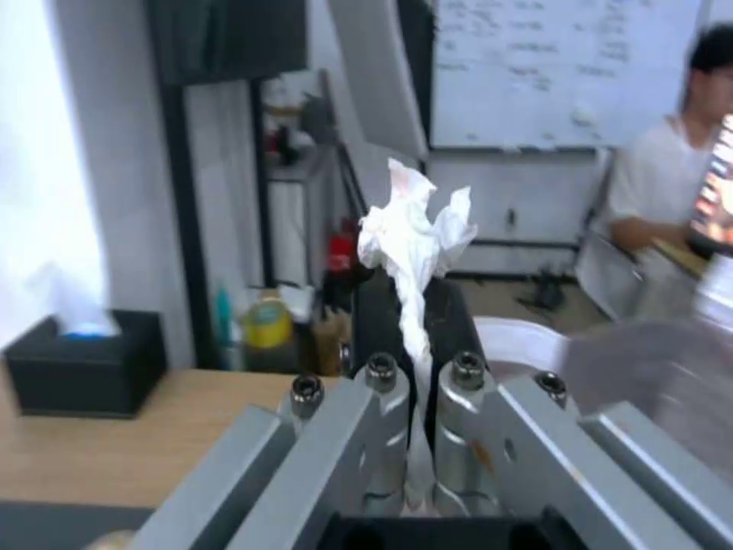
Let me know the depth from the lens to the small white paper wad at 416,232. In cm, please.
13.4 centimeters
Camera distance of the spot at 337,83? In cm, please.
265.3 centimeters
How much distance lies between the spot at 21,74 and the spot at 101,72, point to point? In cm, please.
11.0 centimeters
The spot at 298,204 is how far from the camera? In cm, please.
176.8 centimeters
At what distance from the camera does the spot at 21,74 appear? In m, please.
0.585 meters
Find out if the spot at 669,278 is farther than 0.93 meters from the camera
Yes
